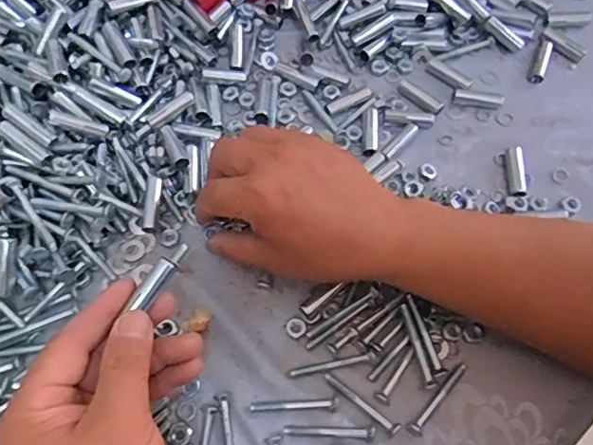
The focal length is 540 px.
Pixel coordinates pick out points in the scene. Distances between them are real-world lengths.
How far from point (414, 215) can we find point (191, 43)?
24.3 centimetres

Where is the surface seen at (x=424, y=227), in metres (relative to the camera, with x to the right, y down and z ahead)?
(0.076, 0.003, 0.320)

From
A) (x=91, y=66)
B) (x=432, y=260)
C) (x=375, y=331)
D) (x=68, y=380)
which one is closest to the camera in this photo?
(x=68, y=380)

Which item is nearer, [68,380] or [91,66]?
[68,380]

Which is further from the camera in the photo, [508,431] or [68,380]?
[508,431]

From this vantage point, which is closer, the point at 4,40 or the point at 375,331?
the point at 375,331

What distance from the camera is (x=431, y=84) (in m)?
0.446

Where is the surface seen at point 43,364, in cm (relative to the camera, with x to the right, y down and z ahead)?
(-12.0, 6.7, 25.5)

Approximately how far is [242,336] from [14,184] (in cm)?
18.6

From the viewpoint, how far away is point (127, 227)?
1.279ft

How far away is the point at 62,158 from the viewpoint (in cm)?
38.0

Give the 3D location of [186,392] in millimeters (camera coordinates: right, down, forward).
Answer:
(-71, 109, 344)

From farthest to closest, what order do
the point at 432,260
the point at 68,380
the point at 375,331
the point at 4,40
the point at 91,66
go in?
the point at 4,40, the point at 91,66, the point at 375,331, the point at 432,260, the point at 68,380

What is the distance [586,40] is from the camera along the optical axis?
469 mm

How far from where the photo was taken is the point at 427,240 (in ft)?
1.039

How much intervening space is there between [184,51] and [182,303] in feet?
0.682

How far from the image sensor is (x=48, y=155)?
0.375m

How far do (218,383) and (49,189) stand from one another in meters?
0.177

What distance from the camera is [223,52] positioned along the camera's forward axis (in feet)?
1.520

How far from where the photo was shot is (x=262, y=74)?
451 millimetres

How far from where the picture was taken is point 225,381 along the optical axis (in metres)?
0.348

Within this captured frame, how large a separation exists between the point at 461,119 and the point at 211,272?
23.4 cm

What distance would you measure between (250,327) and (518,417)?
0.183 meters
